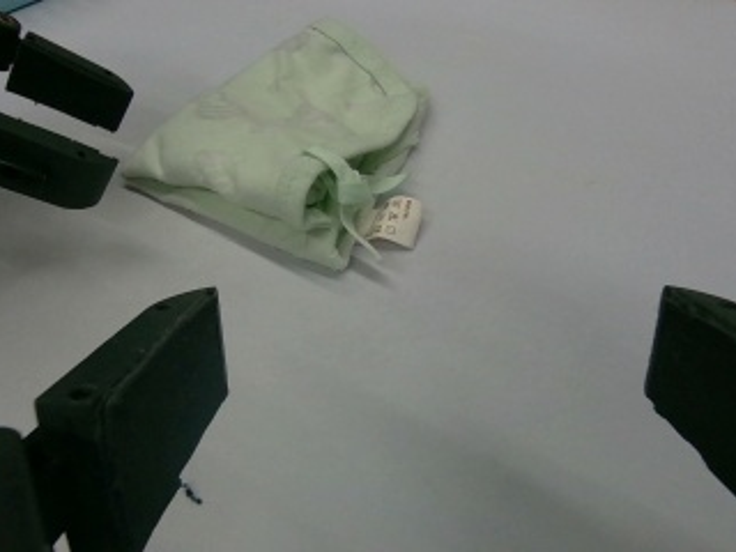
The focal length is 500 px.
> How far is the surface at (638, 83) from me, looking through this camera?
24.8 cm.
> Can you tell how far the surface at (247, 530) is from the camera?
12.5 cm.
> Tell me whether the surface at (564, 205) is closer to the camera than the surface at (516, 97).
Yes.
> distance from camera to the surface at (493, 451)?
13.3 cm.
